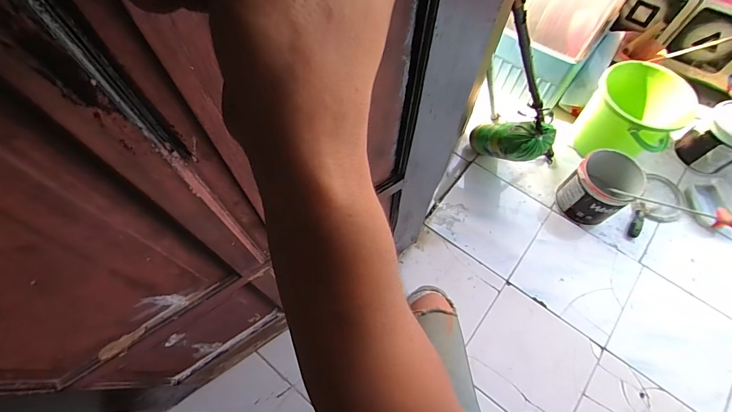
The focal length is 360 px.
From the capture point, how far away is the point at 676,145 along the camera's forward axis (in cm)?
137.8

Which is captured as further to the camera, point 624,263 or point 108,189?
point 624,263

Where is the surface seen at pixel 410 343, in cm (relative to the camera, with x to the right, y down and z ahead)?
(2.4, 7.3, 19.0)

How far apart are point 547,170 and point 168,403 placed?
1313 millimetres

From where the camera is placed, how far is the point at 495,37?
3.423 ft

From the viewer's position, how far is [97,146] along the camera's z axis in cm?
25.1

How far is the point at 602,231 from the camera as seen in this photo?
115.7cm

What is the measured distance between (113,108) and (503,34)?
41.20 inches

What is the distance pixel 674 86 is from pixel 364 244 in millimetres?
1529

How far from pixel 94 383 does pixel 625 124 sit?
141.6 cm

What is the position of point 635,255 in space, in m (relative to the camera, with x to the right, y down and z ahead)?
(0.840, 0.153, 1.119)

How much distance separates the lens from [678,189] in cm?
127.1

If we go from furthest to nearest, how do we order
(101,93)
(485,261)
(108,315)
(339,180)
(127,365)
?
(485,261)
(127,365)
(108,315)
(101,93)
(339,180)

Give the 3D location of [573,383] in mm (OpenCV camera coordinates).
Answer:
(543, 465, 944)

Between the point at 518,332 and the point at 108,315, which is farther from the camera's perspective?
the point at 518,332

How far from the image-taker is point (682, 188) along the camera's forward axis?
1281mm

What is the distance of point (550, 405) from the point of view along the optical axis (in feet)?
3.014

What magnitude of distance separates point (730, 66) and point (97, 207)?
6.300 feet

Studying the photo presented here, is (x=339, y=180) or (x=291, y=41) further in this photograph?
(x=339, y=180)

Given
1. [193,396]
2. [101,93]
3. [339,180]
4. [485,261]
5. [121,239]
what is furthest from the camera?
[485,261]

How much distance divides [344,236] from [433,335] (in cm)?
44.6

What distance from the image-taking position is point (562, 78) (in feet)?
4.053

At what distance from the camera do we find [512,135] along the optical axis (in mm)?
1021
